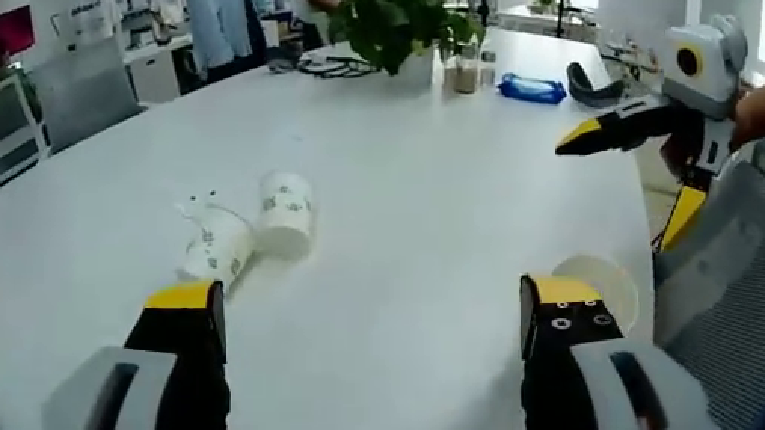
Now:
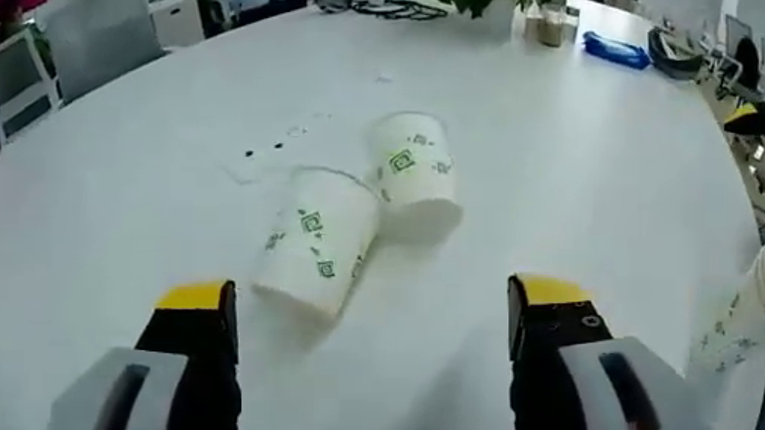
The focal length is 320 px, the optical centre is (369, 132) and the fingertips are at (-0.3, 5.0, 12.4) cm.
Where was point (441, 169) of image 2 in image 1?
[293, 208]
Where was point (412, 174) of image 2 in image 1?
[274, 212]
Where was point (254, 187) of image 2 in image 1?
[190, 222]
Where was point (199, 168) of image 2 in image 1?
[160, 208]
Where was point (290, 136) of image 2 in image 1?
[222, 186]
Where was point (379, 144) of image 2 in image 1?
[264, 191]
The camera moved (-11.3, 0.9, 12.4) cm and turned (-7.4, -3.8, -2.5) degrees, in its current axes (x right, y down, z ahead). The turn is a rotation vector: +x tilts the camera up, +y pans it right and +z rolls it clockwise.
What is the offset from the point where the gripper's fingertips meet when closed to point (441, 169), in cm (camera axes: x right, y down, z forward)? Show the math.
Same point in image 1: (293, 208)
Lens distortion: small
Corrected for the turn = (293, 208) rotated by (7.4, 3.8, 2.5) degrees = (314, 162)
Disparity in x = 314 - 441 = -127 px
Pixels from centre = 314 - 369 = -55 px
Depth = (focal length * move right - pixels from centre * move ahead) / disparity = (320 * (-11.3) - (-55) * 12.4) / (-127) = (-3616 - (-682)) / (-127) = -2934 / (-127) = 23.1 cm
Right of the camera ≈ 5.3 cm
Down from the camera ≈ 2.8 cm
Offset = (right, down, depth) - fingertips = (5.3, 2.8, 23.1) - (-0.3, 5.0, 12.4) = (5.6, -2.2, 10.7) cm
Would the fingertips close on that exact spot? no
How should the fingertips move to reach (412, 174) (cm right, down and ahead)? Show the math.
Same point in image 1: (274, 212)
Lens distortion: too large to triangulate
Estimated depth ≈ 21.6 cm
Right of the camera = (x - centre x) * depth / focal length = (412 - 369) * 21.6 / 320 = 2.9 cm
Down from the camera = (y - centre y) * depth / focal length = (174 - 132) * 21.6 / 320 = 2.8 cm
Offset = (right, down, depth) - fingertips = (2.9, 2.8, 21.6) - (-0.3, 5.0, 12.4) = (3.2, -2.2, 9.2) cm
Would the fingertips close on that exact spot? no
